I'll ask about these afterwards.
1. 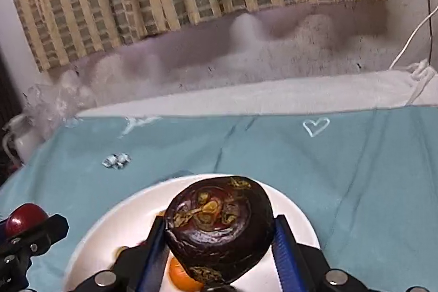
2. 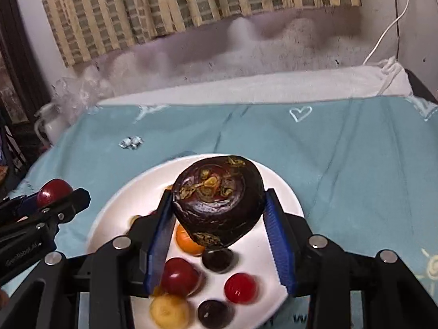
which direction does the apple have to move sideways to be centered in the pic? Right
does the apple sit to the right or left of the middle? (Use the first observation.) Left
